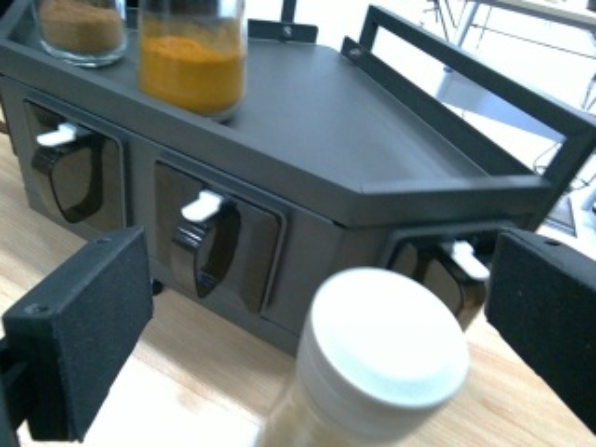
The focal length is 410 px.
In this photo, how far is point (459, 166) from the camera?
0.269 meters

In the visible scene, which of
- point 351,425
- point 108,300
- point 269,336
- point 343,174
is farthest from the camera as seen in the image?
point 269,336

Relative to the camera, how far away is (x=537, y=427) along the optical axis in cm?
28.0

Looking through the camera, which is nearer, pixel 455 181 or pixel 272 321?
pixel 455 181

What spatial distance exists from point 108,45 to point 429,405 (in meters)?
0.296

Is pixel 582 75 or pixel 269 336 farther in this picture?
pixel 582 75

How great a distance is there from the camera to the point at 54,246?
0.317 meters

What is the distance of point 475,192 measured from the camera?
20.8 cm

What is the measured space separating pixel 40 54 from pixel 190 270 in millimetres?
163

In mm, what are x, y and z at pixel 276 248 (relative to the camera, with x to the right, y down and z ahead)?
(-11, 13, 213)

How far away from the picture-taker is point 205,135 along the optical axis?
0.203 metres

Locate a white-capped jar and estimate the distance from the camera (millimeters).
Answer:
(382, 360), 134 millimeters

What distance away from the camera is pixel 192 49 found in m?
0.214

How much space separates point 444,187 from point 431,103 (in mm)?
140

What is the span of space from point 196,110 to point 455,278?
0.555 feet

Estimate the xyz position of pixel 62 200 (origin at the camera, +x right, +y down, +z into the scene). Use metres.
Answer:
(-0.149, -0.015, 0.250)

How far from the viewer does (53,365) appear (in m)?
0.062

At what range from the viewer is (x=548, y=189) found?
227mm
